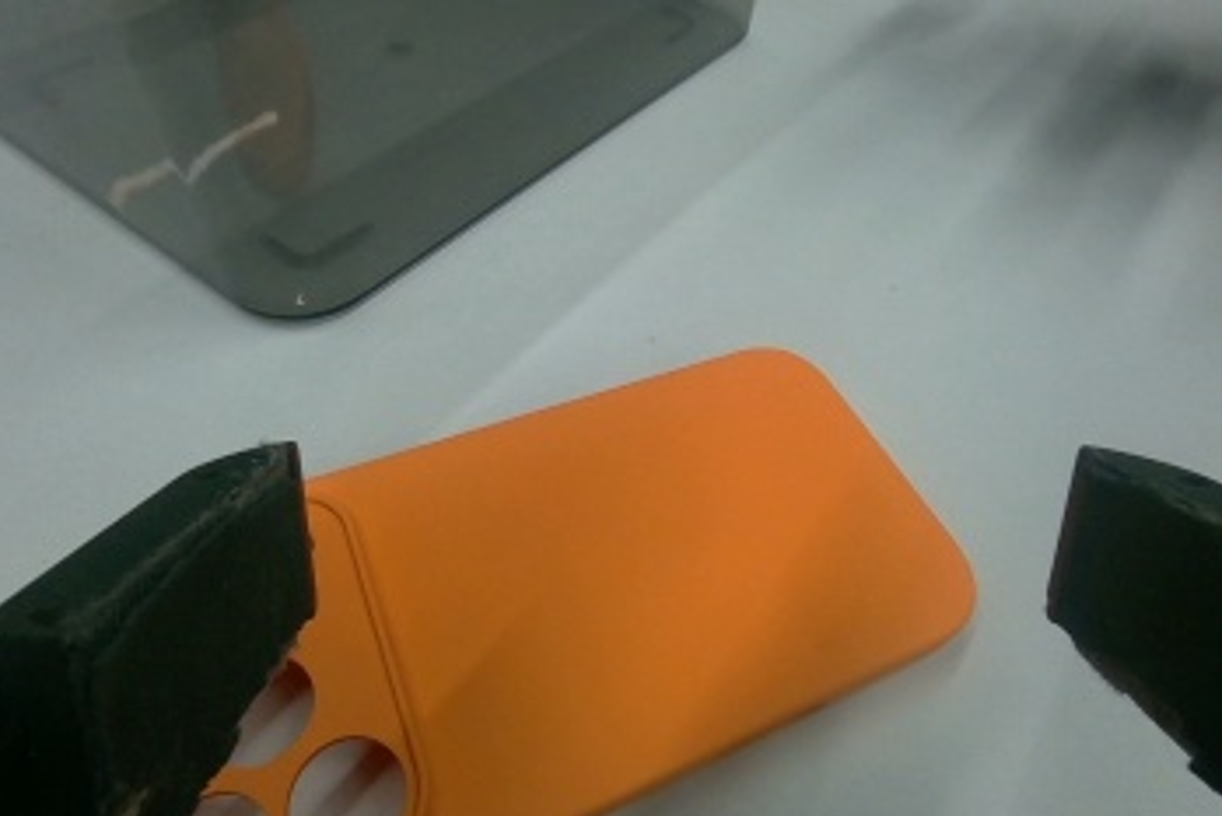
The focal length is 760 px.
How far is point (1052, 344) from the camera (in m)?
0.206
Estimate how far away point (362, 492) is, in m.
0.145
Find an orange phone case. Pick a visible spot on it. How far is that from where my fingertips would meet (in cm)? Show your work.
Where the fingertips would meet: at (677, 470), depth ≈ 11.4 cm
Orange phone case: at (656, 562), depth ≈ 14.3 cm
Forward = object depth − fingertip depth = 14.3 − 11.4 = 2.9 cm
Right of the fingertips ≈ -0.1 cm
Down from the fingertips ≈ 1.9 cm
Total distance = √(forward² + right² + down²) = √(2.9² + (-0.1)² + 1.9²) = 3.5 cm
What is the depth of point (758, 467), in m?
0.158
